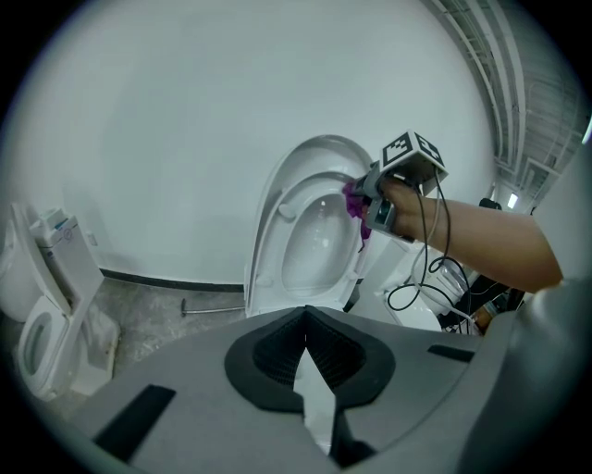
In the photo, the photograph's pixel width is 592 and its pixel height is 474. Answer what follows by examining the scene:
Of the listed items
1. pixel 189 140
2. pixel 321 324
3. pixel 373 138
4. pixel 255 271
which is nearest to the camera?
pixel 321 324

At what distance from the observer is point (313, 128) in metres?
0.507

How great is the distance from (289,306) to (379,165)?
1.593ft

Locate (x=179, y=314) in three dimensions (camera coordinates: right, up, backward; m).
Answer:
(-0.772, -0.493, -0.660)

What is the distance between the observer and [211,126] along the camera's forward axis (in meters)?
0.401

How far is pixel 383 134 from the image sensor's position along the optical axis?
578mm

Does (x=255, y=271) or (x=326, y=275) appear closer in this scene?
(x=255, y=271)

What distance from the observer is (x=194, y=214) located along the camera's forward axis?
22.62 inches

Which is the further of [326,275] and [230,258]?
[230,258]

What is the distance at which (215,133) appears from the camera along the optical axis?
42.3 cm

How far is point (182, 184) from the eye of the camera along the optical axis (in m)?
0.485

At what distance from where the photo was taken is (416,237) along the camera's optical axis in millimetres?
173

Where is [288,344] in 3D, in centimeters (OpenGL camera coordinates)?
(-0.9, -7.3, -8.1)

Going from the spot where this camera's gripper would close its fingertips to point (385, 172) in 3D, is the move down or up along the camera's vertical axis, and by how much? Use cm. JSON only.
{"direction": "up", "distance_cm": 14.8}

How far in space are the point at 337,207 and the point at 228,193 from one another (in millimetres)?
478

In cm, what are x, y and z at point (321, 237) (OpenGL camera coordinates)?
(6.4, -0.1, -43.9)

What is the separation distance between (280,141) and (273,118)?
9.8 cm

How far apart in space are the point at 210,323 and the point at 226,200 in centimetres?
74.4

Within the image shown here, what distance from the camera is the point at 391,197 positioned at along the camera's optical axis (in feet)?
0.622

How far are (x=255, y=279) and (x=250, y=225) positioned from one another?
406mm

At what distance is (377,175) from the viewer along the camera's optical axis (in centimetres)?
18.9

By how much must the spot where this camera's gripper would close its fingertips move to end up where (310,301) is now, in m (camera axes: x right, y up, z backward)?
(0.027, -0.189, -0.390)

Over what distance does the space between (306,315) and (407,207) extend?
0.197 m

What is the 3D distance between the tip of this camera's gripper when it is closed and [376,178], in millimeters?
195

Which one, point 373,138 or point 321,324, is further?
point 373,138

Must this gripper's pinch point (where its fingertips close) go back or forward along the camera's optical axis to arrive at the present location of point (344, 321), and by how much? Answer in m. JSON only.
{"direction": "back", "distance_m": 0.030}

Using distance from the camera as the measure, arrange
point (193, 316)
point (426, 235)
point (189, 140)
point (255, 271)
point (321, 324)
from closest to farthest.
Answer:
1. point (321, 324)
2. point (426, 235)
3. point (255, 271)
4. point (189, 140)
5. point (193, 316)
